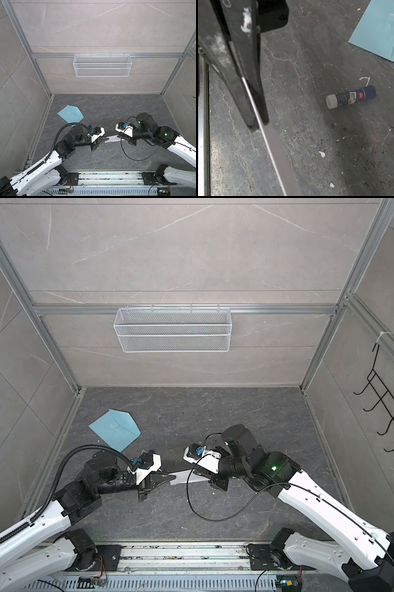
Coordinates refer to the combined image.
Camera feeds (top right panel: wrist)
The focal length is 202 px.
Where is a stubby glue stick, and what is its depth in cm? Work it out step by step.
Pixel: (350, 96)
Endpoints: (326, 103), (376, 90)
Apparent size = √((376 − 326)² + (103 − 90)²) = 52 px
Actual size ≈ 10.4 cm
Depth = focal length × actual size / apparent size = 202 × 10.4 / 52 = 40.4 cm
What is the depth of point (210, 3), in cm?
10.0
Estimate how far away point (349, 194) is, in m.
0.336
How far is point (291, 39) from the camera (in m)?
0.466
